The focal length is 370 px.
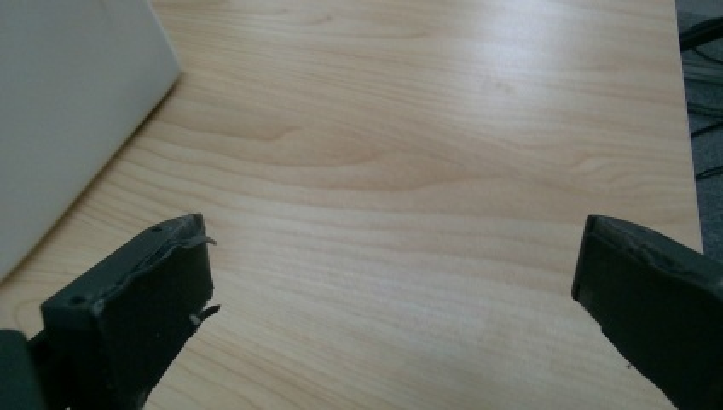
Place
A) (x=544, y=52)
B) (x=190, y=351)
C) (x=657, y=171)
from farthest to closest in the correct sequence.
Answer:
1. (x=544, y=52)
2. (x=657, y=171)
3. (x=190, y=351)

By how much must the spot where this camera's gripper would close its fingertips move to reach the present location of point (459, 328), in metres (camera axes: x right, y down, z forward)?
(0.030, 0.042, 0.032)

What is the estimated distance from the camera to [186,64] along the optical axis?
23.1cm

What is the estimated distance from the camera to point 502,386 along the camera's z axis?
0.134m

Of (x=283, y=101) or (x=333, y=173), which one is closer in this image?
(x=333, y=173)

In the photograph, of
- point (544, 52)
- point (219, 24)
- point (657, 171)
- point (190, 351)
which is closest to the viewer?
point (190, 351)

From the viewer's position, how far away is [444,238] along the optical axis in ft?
0.539

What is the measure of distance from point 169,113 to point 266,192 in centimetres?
8.4

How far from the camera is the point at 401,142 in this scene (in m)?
0.192

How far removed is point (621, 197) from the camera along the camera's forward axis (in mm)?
170

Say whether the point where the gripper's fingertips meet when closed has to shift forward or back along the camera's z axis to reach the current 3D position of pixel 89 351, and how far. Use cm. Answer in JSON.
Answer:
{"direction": "back", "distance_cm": 5.7}

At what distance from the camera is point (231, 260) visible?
163mm

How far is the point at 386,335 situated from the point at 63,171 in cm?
16.3

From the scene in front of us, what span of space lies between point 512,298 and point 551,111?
0.108 meters

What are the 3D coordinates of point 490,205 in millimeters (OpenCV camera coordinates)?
(60, 1, 171)

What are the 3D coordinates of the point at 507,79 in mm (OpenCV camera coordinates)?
(84, -72, 212)

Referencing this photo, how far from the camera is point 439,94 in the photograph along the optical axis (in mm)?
208

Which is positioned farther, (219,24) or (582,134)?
(219,24)

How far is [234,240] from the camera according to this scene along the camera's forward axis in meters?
0.168

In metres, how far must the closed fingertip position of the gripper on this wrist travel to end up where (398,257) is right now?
0.051

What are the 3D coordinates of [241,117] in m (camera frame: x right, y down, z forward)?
(-0.067, -0.049, 0.207)

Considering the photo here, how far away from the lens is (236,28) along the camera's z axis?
9.74 inches

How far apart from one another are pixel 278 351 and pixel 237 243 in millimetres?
52

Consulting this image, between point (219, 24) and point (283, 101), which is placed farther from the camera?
point (219, 24)

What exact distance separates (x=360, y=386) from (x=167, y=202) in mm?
124

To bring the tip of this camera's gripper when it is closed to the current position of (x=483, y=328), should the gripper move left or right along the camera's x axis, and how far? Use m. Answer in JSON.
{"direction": "right", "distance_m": 0.039}

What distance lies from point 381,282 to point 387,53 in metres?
0.145
